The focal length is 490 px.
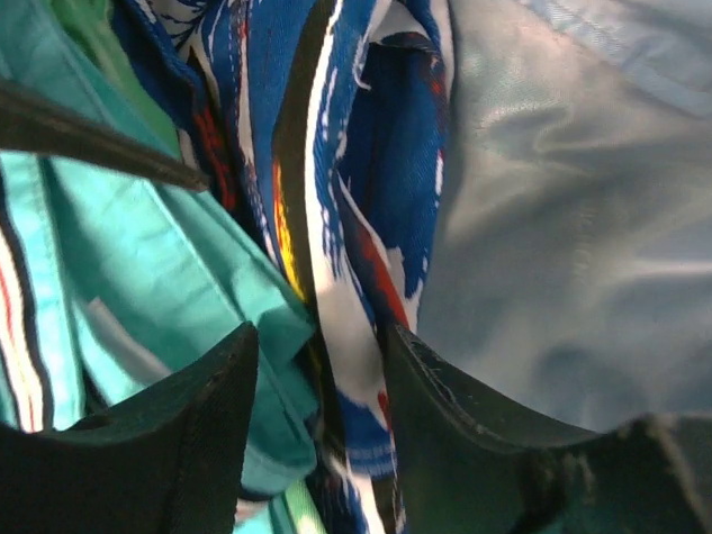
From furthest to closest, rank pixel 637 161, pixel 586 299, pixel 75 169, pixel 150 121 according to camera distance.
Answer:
1. pixel 586 299
2. pixel 637 161
3. pixel 150 121
4. pixel 75 169

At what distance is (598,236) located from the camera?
0.692ft

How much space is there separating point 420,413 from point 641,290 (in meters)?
0.155

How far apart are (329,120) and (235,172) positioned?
5.5cm

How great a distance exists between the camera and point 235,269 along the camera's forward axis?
14.2cm

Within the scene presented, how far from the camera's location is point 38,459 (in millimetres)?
39

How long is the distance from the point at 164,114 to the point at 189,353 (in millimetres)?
80

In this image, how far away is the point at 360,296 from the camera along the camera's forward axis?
0.141 m

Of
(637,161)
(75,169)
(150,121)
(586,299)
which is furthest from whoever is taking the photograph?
(586,299)

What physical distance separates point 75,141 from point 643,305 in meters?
0.210

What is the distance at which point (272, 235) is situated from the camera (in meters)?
0.150

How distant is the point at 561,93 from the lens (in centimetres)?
19.1

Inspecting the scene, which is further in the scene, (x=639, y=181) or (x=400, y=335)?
(x=639, y=181)

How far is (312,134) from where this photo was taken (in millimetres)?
125

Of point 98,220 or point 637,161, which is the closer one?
point 98,220

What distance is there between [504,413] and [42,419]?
0.386 feet

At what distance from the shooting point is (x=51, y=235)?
12.1cm

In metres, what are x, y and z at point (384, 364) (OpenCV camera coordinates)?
(0.008, 0.029, 0.145)

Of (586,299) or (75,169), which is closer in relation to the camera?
(75,169)

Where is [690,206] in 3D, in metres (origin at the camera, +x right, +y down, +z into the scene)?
(0.126, -0.023, 0.191)

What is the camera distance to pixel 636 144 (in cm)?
18.8

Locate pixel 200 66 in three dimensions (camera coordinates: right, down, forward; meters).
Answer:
(-0.057, -0.074, 0.175)

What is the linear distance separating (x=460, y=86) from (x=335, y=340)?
0.401 ft
